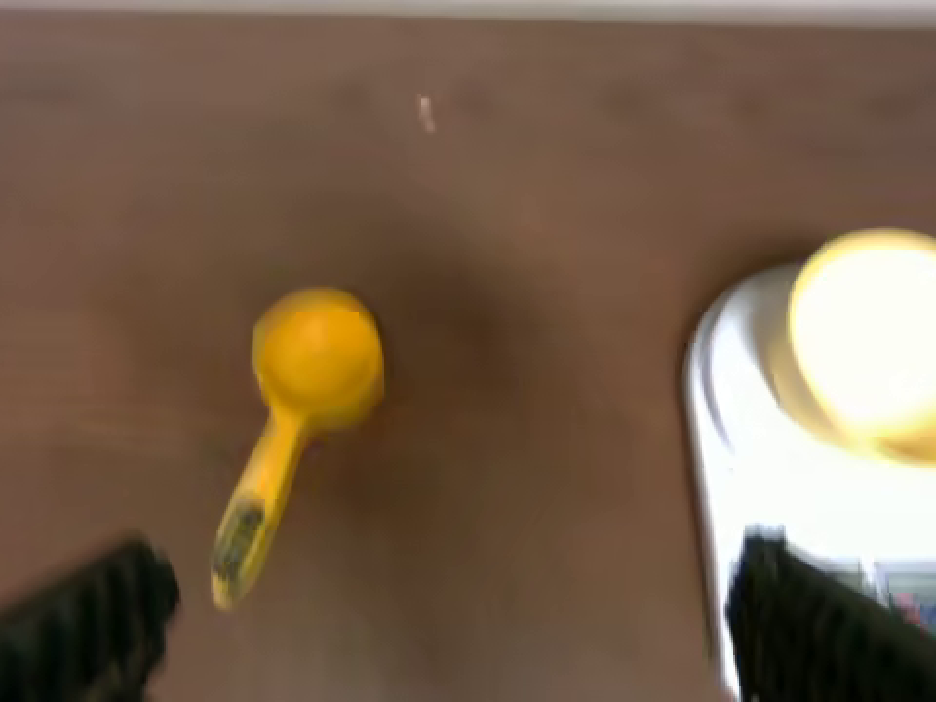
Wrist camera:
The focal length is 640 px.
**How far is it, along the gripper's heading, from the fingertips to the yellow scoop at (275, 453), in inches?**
Approximately 7.7 in.

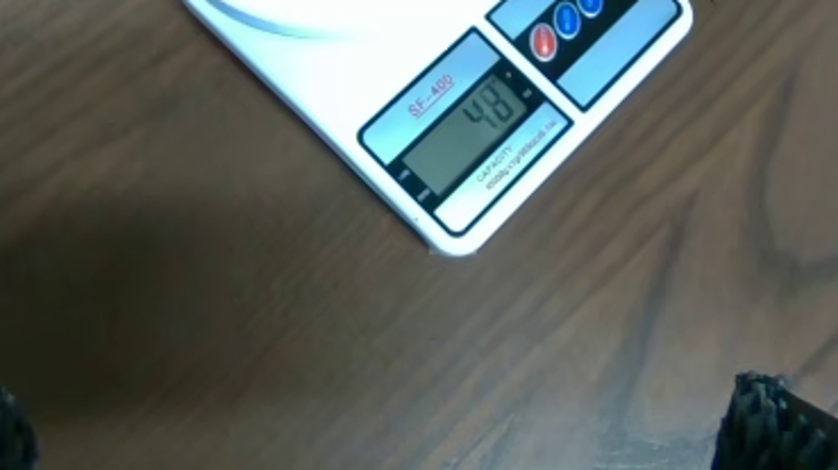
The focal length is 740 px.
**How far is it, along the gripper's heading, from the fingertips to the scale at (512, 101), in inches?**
Approximately 7.8 in.

